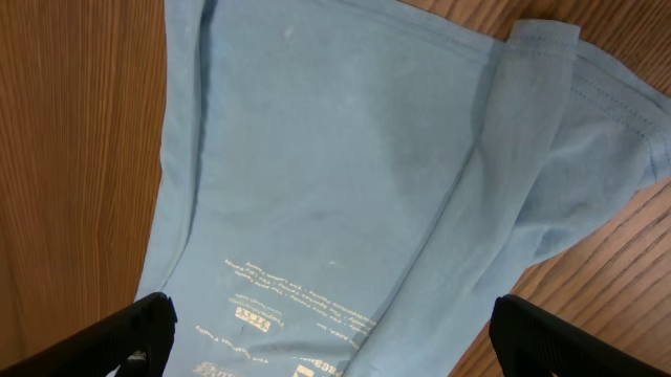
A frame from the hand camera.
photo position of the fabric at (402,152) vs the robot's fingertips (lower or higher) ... higher
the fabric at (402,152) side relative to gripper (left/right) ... right
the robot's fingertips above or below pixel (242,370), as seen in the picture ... above
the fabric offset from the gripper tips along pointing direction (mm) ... 157
